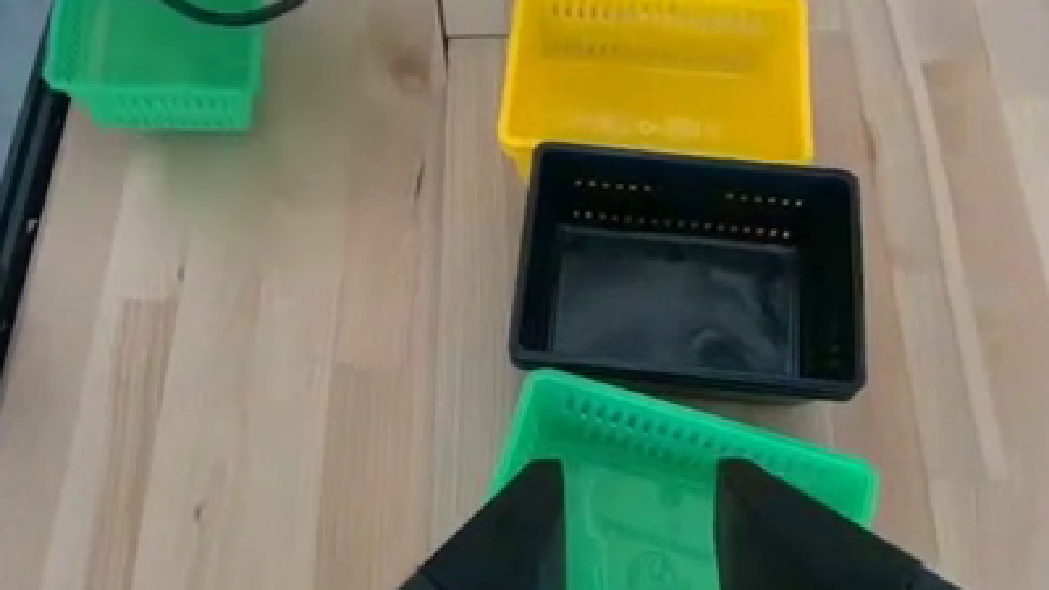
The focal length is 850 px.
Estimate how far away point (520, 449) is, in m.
0.380
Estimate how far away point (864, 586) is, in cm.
6.9
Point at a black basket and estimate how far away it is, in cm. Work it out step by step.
Pixel: (691, 255)
Edge pixels: (684, 390), (705, 161)
Size in pixels = sqrt((705 - 684)**2 + (390 - 161)**2) = 230 px
True size ~ 11.0 cm
Distance from the camera = focal length * true size / size in pixels = 850 * 11.0 / 230 = 40.7 cm
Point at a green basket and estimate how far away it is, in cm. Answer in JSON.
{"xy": [638, 447], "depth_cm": 40.5}
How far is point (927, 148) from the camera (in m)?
0.536
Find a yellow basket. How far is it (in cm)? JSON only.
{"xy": [654, 66], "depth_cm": 48.9}
